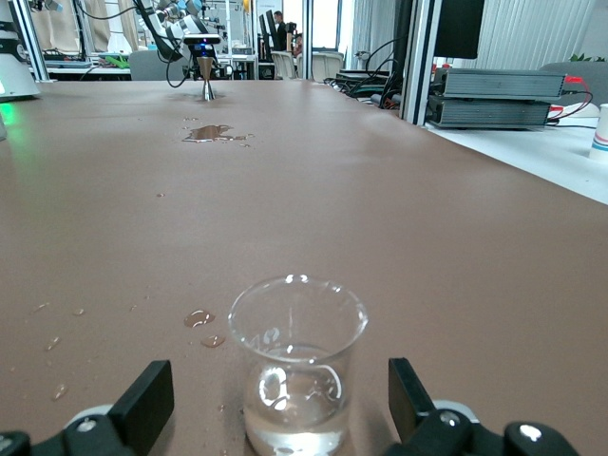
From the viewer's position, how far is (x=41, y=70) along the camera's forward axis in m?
1.55

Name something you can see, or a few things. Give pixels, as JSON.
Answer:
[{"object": "clear glass cup", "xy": [296, 366]}]

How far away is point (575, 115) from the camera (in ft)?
3.22

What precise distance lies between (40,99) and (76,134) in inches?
23.27

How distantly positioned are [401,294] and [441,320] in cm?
3.3

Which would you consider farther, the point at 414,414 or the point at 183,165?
the point at 183,165

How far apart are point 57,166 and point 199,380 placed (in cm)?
44.8

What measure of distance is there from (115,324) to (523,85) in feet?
2.90

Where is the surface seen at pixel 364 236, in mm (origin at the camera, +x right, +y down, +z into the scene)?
(51, 6, 323)

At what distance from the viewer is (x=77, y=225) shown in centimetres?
33.3

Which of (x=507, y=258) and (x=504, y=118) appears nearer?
(x=507, y=258)

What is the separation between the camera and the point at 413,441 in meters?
0.09

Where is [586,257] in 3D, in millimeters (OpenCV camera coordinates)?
(227, 23, 295)

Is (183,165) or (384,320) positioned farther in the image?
(183,165)

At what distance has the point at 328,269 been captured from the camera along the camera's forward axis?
0.27m

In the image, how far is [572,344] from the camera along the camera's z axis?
20.8 centimetres

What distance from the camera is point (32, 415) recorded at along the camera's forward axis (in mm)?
164

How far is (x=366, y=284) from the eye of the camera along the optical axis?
0.26 meters
